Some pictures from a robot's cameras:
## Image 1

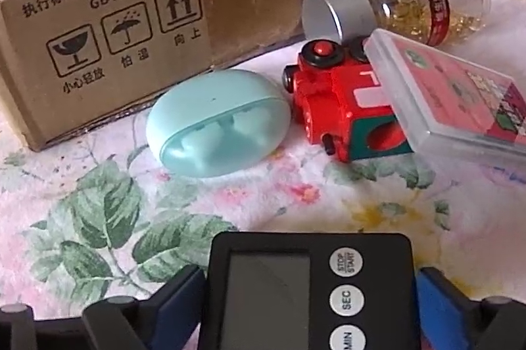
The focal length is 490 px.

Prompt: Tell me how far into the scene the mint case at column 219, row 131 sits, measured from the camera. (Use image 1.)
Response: Approx. 0.188 metres.

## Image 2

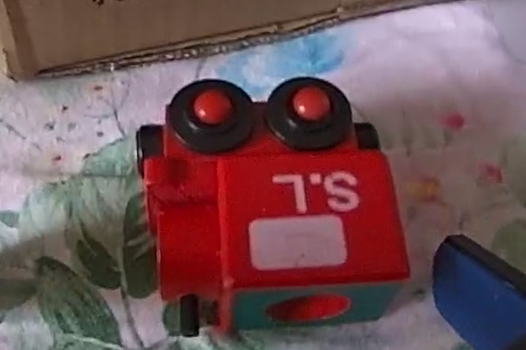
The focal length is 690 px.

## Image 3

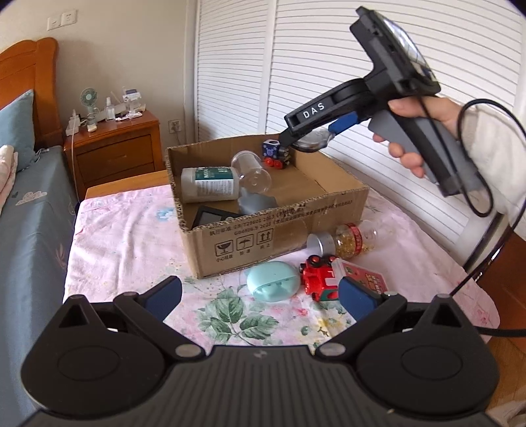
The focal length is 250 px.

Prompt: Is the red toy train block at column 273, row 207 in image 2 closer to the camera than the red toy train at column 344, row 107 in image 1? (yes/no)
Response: Yes.

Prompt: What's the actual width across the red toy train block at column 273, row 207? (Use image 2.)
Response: Approx. 0.050 metres.

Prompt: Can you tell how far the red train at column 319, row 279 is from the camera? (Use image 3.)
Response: Approx. 0.261 metres.

